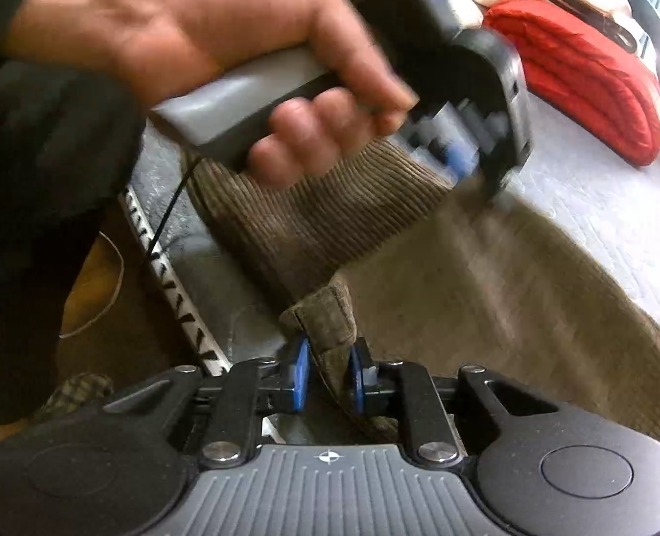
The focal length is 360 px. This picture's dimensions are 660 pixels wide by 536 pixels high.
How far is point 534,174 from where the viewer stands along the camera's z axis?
49.0 centimetres

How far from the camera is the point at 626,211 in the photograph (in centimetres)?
48.6

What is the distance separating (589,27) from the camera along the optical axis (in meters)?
0.621

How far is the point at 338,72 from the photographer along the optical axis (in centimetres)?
14.7

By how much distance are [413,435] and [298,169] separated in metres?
0.129

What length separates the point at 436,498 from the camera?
4.8 centimetres

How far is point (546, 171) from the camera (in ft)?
1.667

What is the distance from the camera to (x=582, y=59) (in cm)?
62.2

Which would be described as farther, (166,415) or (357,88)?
(357,88)

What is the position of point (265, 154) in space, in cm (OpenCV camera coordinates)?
(-2.8, -5.0, 15.3)

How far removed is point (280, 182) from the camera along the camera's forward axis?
0.531 feet

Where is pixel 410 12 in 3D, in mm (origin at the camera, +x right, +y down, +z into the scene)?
(37, -119, 136)

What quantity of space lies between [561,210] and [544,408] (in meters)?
0.473

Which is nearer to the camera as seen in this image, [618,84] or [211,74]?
[211,74]

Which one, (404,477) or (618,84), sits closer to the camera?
(404,477)

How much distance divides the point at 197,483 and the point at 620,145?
3.380 ft

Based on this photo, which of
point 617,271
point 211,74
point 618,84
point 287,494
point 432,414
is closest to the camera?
point 287,494

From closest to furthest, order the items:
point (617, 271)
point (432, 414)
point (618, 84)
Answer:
point (432, 414) < point (617, 271) < point (618, 84)

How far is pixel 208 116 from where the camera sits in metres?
0.134

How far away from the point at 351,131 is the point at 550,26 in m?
0.902

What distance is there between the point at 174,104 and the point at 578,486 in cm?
17.1

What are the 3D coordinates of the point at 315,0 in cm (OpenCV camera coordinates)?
(-0.6, -11.3, 12.4)
